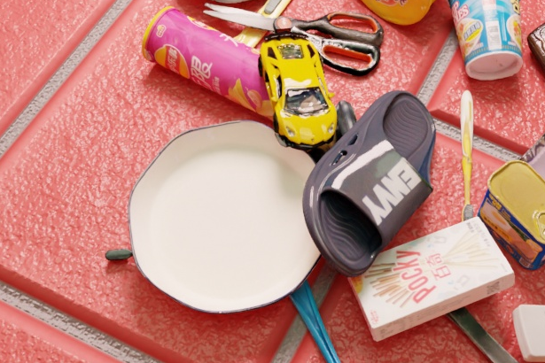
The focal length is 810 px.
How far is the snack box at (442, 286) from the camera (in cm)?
84.3
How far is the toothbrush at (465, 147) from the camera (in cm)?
95.9
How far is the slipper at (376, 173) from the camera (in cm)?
86.4
